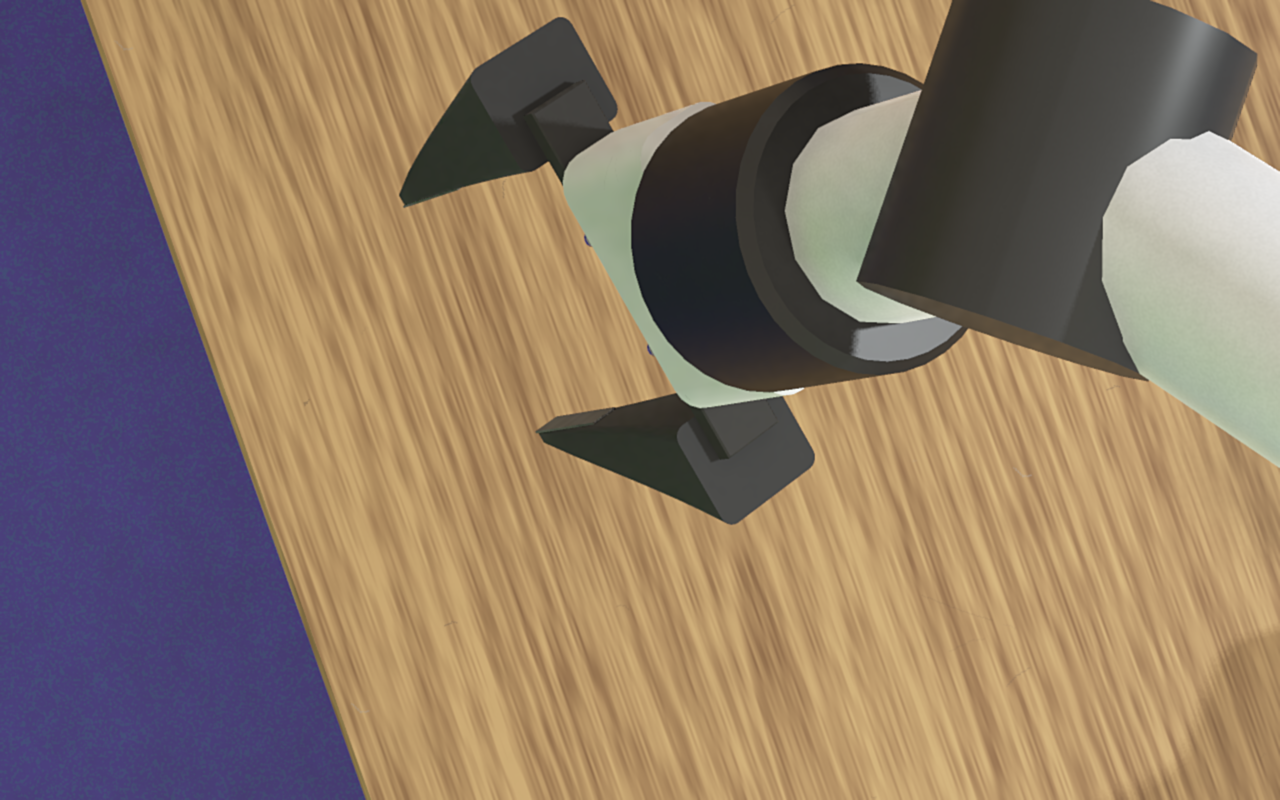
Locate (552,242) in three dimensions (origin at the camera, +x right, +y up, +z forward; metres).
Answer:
(-0.029, 0.053, 0.993)

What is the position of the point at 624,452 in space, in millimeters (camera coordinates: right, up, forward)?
(-4, -15, 843)

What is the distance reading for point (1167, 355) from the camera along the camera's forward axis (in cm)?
60.3

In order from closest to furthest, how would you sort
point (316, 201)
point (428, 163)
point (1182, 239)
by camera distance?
point (1182, 239) < point (428, 163) < point (316, 201)

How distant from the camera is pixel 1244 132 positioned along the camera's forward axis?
3.259 feet

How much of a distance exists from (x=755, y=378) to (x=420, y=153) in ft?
0.545

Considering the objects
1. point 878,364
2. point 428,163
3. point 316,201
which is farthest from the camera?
point 316,201

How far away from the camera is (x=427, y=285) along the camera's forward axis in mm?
993

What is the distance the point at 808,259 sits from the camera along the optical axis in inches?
26.80

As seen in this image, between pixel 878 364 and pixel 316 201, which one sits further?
pixel 316 201

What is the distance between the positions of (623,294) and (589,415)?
9.9 centimetres

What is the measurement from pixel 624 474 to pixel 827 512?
0.157m

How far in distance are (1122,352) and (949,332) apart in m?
0.096

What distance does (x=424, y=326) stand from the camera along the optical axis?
0.994 m

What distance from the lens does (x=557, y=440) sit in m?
0.882

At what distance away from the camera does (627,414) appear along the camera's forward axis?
33.36 inches

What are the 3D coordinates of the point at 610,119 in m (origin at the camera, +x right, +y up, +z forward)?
(-0.008, 0.075, 0.794)

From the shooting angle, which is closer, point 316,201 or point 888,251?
point 888,251

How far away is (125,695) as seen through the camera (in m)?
1.709

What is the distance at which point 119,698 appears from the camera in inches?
67.27

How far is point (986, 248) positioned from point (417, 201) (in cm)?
29.7

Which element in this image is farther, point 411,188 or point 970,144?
point 411,188

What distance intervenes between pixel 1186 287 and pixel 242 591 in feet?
3.843
